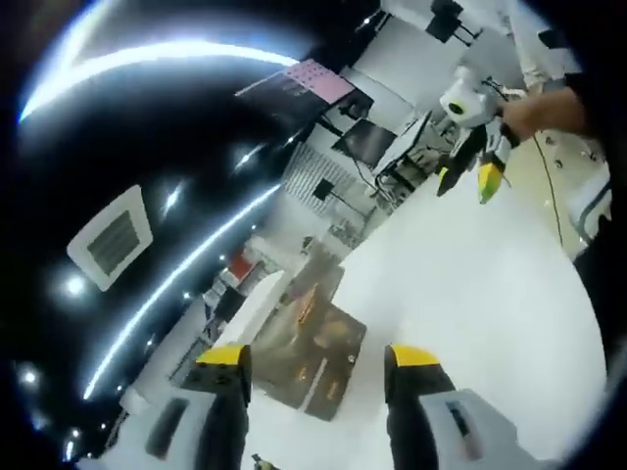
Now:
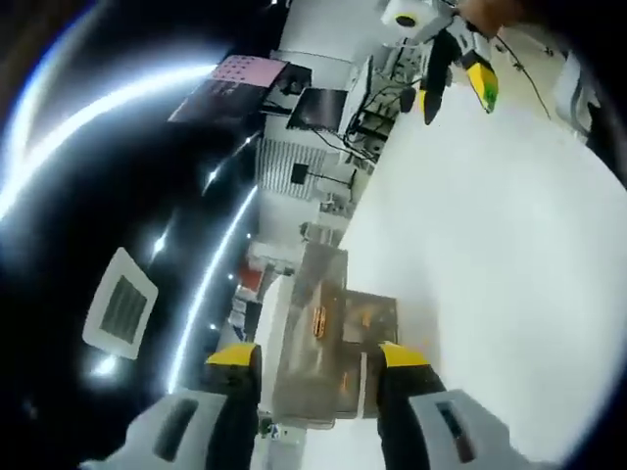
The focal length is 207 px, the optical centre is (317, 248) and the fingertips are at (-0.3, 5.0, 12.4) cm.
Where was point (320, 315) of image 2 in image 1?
[307, 307]
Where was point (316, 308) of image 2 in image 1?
[306, 303]
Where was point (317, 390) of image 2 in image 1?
[279, 370]
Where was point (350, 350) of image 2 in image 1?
[316, 351]
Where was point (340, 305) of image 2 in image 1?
[322, 311]
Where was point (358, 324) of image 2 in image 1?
[329, 335]
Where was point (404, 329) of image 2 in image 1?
[364, 353]
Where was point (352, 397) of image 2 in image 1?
[303, 390]
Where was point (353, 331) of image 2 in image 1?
[323, 338]
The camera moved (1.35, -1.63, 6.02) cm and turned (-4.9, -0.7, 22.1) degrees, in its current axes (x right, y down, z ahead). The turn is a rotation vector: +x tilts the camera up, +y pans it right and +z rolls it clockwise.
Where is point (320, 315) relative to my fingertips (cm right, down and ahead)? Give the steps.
In image 1: (307, 307)
Lens distortion: small
Without the rotation = (307, 307) rotated by (4.9, 0.7, -22.1) degrees = (329, 288)
Disparity in y = 288 - 315 = -27 px
Pixels from centre = 288 - 248 = 40 px
Depth = (focal length * move down - pixels from centre * move ahead) / disparity = (207 * (-1.63) - 40 * 6.02) / (-27) = (-337.41 - 240.8) / (-27) = -578.21 / (-27) = 21.4 cm
Right of the camera ≈ 0.3 cm
Down from the camera ≈ 7.2 cm
From the fingertips = (right, down, depth) - fingertips = (0.3, 7.2, 21.4) - (-0.3, 5.0, 12.4) = (0.6, 2.2, 9.0) cm
Between the fingers? no
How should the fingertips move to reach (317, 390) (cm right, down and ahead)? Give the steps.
In image 1: (279, 370)
Lens distortion: too large to triangulate
Depth ≈ 16.7 cm
Right of the camera ≈ 0.0 cm
Down from the camera ≈ 13.8 cm
From the fingertips = (right, down, depth) - fingertips = (0.0, 13.8, 16.7) - (-0.3, 5.0, 12.4) = (0.3, 8.8, 4.3) cm
Between the fingers? no
